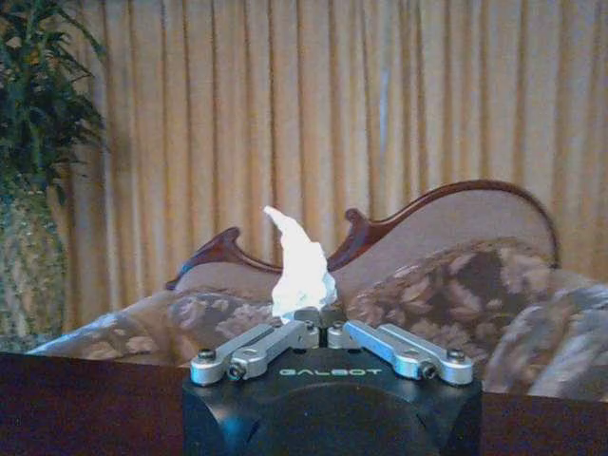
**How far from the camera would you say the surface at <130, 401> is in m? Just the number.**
0.44

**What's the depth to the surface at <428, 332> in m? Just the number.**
1.26

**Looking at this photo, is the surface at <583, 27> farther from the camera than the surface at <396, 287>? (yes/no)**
Yes.

